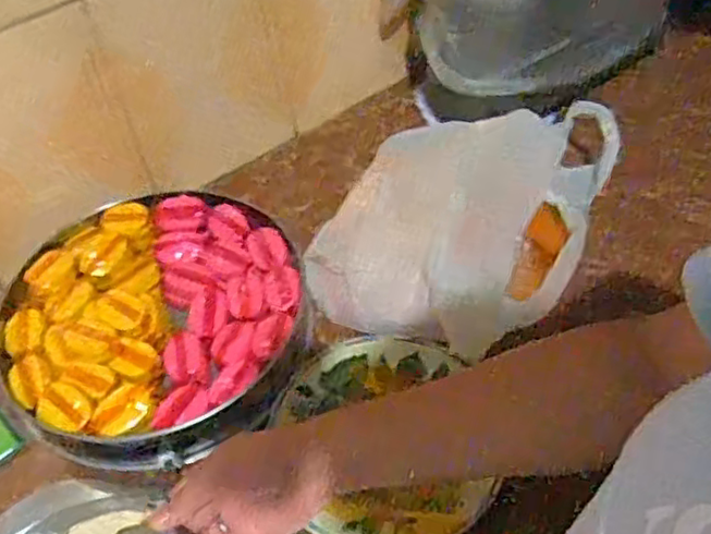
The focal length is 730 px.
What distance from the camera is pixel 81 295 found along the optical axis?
70.0 cm

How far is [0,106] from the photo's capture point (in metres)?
0.666

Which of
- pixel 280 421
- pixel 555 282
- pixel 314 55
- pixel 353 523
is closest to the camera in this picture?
pixel 353 523

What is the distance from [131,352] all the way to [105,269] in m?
0.107

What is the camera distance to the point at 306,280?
28.40 inches

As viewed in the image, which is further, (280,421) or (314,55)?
(314,55)

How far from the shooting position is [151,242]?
0.735m

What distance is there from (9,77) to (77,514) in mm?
391

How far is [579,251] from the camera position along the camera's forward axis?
0.738 metres

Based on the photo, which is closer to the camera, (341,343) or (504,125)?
(341,343)

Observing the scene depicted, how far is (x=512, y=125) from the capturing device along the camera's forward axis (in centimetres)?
77.5

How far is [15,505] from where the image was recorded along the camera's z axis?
610 mm

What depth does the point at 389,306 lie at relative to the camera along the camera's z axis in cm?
71.4

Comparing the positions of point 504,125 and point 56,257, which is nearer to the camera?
point 56,257

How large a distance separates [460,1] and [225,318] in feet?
1.349

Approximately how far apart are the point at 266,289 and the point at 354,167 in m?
0.239

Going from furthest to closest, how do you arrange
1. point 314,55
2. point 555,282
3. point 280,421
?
point 314,55
point 555,282
point 280,421

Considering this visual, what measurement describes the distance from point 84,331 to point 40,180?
0.200 m

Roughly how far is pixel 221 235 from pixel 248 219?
33 millimetres

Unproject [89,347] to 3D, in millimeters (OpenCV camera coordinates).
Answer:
(-238, 72, 645)

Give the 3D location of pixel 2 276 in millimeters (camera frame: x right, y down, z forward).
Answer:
(-378, 10, 768)

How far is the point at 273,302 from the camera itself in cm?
68.8

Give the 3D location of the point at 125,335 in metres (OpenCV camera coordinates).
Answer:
(-0.211, 0.062, 0.661)
